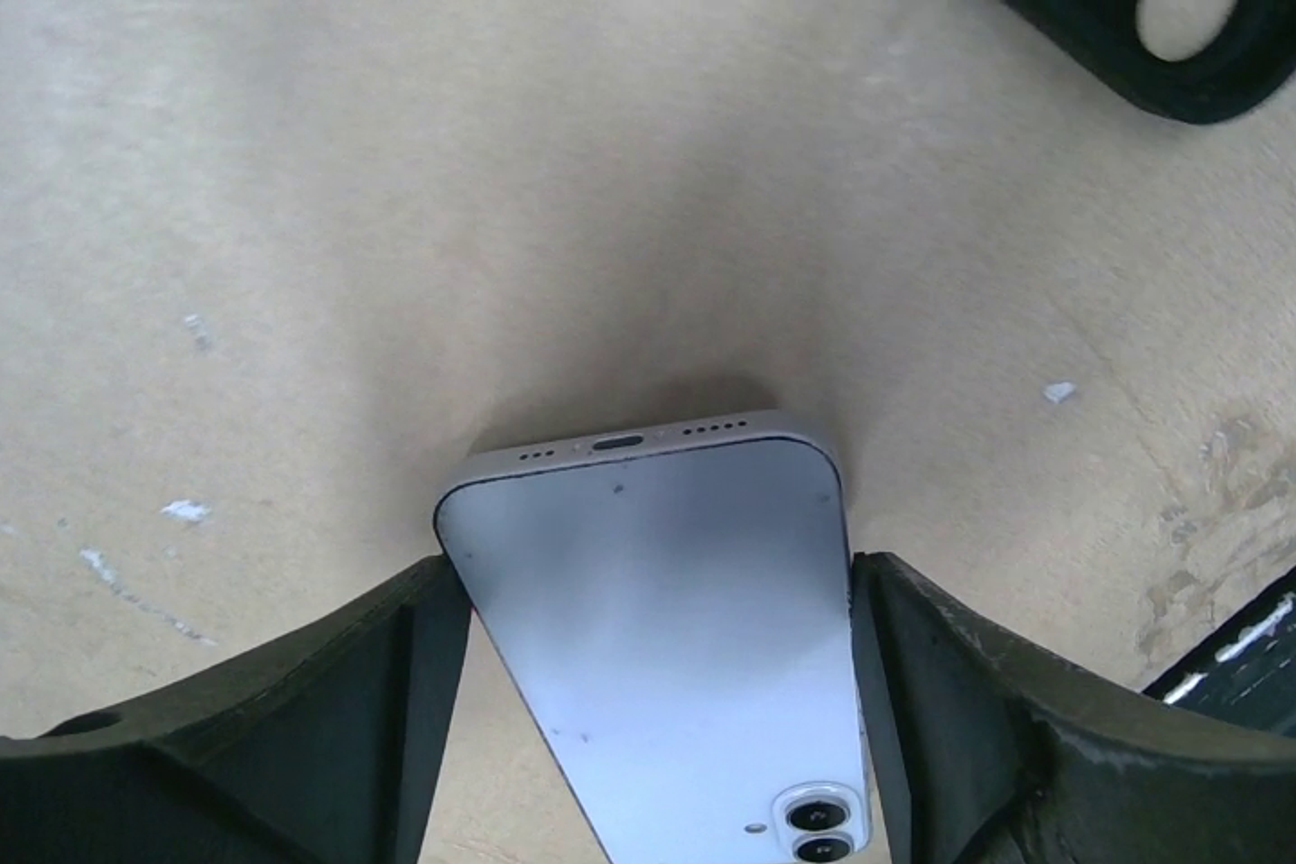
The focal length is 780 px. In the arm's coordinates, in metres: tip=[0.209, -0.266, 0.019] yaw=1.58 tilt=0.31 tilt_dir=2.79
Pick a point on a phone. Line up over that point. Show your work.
Phone: pixel (668, 632)
Going straight down, the gripper lands at: (664, 571)
Offset right in the picture ≈ 0.000 m
Offset up in the picture ≈ -0.010 m
Picture right, in the arm's axes = (cos(yaw), sin(yaw)) = (cos(1.58), sin(1.58)) = (-0.009, 1.000)
Picture up, in the arm's axes = (-sin(yaw), cos(yaw)) = (-1.000, -0.009)
Move = offset right × picture right + offset up × picture up = 0.000 × (-0.009, 1.000) + (-0.010) × (-1.000, -0.009) = (0.010, 0.000) m
New position = tip + move = (0.209, -0.266) + (0.010, 0.000) = (0.219, -0.266) m
Distance to move = √(0.010² + 0.000²) = 0.010 m
Lined up already (within 0.02 m)? 0.010 < 0.02, so yes
